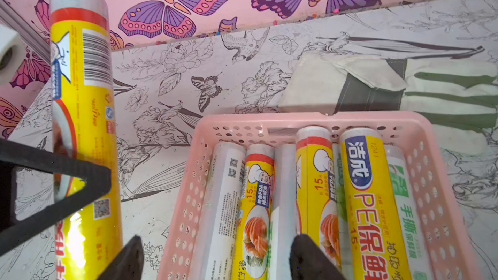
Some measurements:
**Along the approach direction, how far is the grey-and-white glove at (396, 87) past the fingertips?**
253 mm.

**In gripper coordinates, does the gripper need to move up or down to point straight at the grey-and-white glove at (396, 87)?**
Down.

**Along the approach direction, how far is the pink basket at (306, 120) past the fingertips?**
181 mm.

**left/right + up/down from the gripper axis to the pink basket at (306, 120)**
Right by 101 mm; down by 39 mm.

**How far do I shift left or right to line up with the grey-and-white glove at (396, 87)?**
Right by 250 mm.

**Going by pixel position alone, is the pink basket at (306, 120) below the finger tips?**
No.

